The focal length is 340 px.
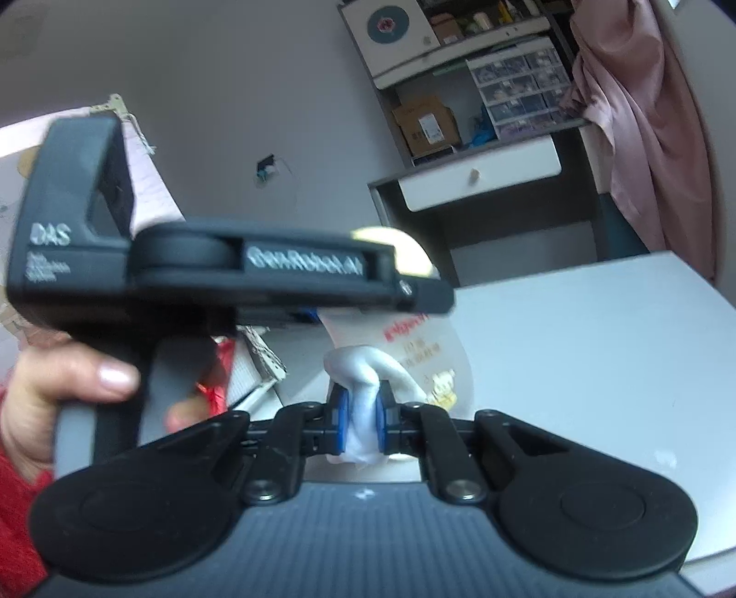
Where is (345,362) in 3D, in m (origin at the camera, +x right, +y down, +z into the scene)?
(-0.006, 0.020, 0.124)

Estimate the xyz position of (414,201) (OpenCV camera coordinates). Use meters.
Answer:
(0.187, -0.373, 1.168)

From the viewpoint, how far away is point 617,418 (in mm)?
145

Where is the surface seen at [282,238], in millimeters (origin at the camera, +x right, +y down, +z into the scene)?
(-22, -19, 94)

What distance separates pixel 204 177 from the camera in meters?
2.316

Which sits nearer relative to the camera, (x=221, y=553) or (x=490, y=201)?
(x=221, y=553)

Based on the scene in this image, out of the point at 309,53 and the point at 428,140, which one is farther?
the point at 309,53

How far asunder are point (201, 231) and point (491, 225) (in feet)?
5.454

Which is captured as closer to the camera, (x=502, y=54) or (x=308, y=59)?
(x=502, y=54)

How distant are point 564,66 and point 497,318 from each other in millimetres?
1267

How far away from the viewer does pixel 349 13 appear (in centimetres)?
121.5

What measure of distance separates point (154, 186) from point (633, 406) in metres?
0.899

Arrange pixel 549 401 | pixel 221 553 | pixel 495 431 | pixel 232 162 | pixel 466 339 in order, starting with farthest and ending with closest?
pixel 232 162, pixel 466 339, pixel 549 401, pixel 495 431, pixel 221 553

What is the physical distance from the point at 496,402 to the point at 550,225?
149.0cm

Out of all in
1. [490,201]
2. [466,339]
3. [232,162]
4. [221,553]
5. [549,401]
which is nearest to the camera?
[221,553]

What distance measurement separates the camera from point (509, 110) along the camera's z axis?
42.71 inches

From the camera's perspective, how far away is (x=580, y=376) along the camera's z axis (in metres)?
0.195

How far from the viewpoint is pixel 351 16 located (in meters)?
1.221

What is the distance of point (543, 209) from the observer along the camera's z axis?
1382 mm

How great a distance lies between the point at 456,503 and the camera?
5.1cm

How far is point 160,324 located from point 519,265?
1.697 m

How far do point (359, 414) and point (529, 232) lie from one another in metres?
1.618

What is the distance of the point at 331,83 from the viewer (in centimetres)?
161.4
